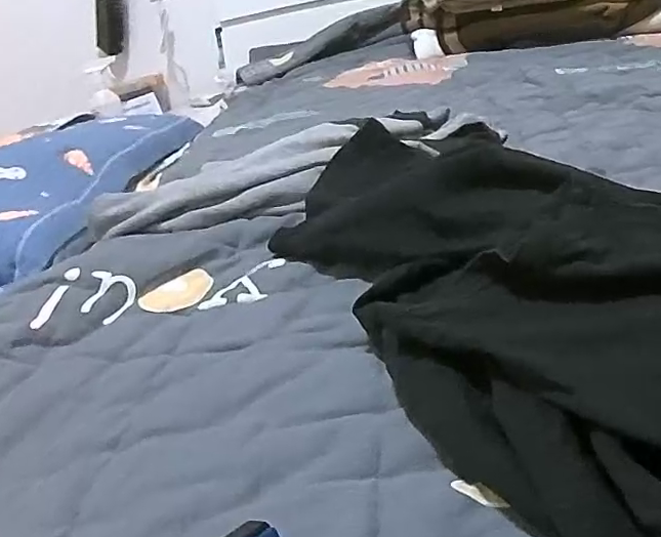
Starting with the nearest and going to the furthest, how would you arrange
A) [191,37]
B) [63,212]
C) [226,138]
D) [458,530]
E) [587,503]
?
1. [587,503]
2. [458,530]
3. [63,212]
4. [226,138]
5. [191,37]

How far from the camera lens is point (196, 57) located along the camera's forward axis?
76.37 inches

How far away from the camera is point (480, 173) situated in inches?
18.81

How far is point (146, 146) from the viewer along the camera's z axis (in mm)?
1183

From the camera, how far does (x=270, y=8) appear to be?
1.795m

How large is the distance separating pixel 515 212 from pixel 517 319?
0.114m

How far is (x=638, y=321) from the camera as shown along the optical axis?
323mm

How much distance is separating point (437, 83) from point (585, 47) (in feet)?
0.990

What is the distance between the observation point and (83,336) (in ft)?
1.819

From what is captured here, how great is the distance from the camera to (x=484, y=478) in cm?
30.1

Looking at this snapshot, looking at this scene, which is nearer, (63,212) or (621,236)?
(621,236)

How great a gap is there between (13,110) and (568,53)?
1569 millimetres

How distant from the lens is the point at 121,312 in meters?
0.579

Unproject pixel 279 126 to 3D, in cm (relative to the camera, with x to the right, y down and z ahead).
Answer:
(-8.2, -21.4, 115.5)

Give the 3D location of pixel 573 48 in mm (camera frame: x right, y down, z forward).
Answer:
(424, -408, 1310)

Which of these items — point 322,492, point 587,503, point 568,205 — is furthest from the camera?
point 568,205

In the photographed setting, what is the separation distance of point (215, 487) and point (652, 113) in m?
0.686

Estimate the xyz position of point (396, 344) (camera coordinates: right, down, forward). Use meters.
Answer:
(0.033, 0.038, 0.382)

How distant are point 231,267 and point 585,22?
3.382ft

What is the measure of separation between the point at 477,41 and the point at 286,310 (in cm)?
104.1

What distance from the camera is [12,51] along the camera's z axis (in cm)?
201.5

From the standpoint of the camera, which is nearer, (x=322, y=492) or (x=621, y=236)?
(x=322, y=492)

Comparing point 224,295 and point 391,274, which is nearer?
point 391,274
